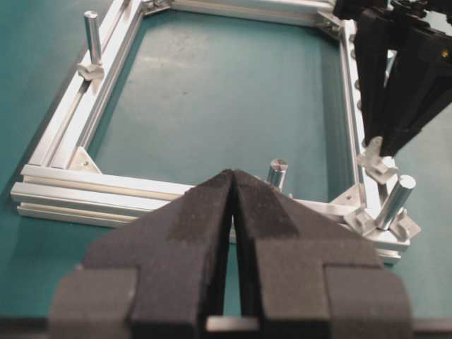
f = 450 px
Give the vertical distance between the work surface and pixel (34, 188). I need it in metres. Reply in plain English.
It's 0.028 m up.

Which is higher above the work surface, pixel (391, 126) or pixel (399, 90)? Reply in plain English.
It's pixel (399, 90).

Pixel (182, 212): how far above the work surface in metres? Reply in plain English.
It's 0.236 m up.

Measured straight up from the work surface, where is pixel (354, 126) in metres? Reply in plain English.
It's 0.021 m up.

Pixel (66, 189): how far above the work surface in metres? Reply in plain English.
Its height is 0.028 m.

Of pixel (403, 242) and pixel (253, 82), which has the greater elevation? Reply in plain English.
Pixel (403, 242) is higher.

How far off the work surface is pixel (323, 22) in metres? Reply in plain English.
It's 0.016 m up.

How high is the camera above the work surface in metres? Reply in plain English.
It's 0.306 m up.

